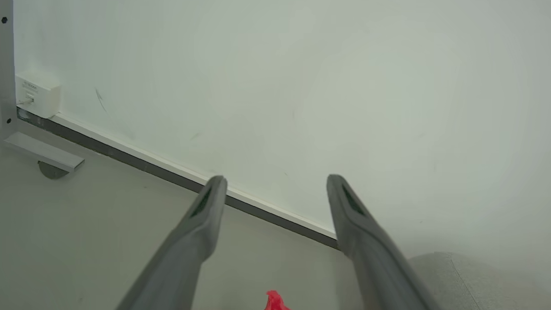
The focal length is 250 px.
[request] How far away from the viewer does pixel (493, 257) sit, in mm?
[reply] 878
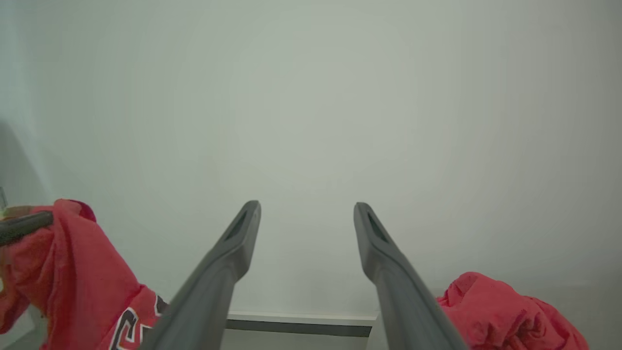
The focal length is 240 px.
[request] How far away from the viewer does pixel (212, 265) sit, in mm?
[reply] 75
